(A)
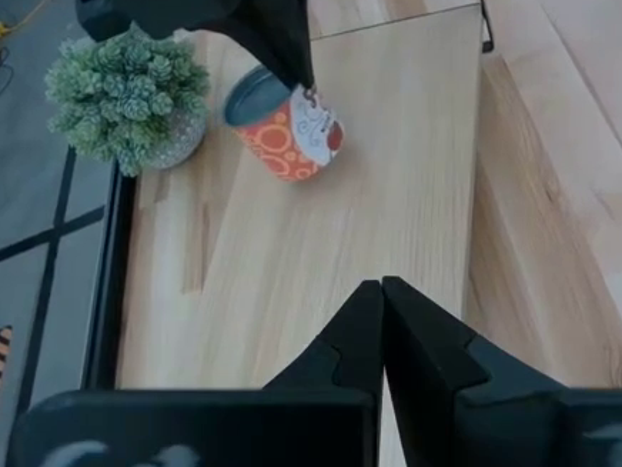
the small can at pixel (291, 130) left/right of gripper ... left
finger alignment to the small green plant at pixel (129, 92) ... 190 millimeters left, 22 millimeters up
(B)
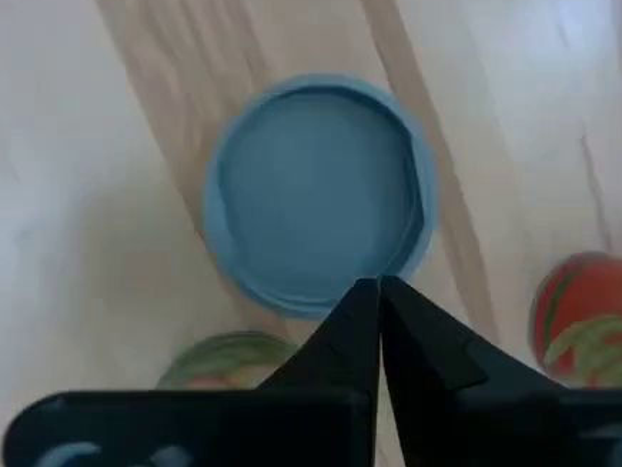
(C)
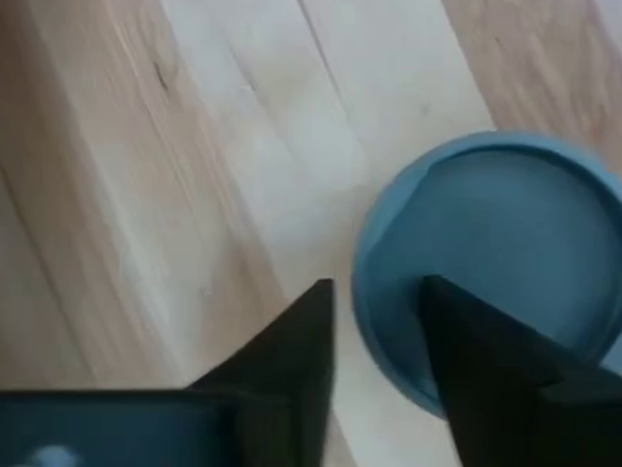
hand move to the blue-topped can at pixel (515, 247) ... 33 millimeters right, 11 millimeters up, 6 millimeters forward
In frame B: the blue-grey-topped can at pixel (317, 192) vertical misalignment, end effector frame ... 5 millimeters up
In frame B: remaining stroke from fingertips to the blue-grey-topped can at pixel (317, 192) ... 71 millimeters
